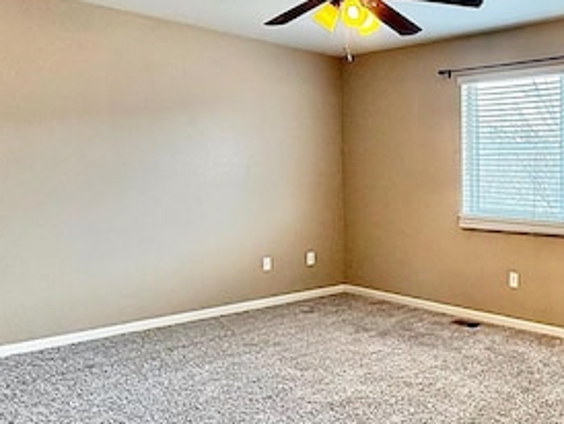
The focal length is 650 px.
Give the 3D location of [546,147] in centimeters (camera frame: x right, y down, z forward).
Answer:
(202, -50, 468)

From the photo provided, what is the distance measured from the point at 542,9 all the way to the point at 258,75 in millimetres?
2568

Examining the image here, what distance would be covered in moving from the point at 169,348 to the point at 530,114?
3.18m

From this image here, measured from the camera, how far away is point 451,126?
17.7 feet

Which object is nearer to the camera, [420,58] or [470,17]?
[470,17]

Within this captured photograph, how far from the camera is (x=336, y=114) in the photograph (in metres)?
6.47

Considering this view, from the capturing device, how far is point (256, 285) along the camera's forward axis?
6.01m

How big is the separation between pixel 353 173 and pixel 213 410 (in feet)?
11.2

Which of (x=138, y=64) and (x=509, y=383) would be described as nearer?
(x=509, y=383)

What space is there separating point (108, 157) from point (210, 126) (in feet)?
2.94

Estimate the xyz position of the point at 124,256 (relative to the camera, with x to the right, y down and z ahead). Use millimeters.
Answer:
(-1147, 349, 5299)

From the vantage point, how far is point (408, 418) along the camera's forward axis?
10.4ft

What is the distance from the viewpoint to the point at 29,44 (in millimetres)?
4857

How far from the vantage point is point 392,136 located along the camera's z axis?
19.5 feet

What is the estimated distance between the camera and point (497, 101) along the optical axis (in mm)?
5064

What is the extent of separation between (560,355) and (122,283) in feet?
10.8

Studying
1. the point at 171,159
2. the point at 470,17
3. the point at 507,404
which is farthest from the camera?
the point at 171,159

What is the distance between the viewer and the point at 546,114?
15.3ft

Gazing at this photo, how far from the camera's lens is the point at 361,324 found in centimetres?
520

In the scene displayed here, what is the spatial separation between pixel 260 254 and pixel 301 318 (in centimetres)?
80

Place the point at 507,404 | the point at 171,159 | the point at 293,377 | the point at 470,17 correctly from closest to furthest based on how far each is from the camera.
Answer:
the point at 507,404, the point at 293,377, the point at 470,17, the point at 171,159

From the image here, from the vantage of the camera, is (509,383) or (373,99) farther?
(373,99)

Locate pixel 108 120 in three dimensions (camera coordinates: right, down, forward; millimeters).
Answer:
(-1224, -665, 5198)
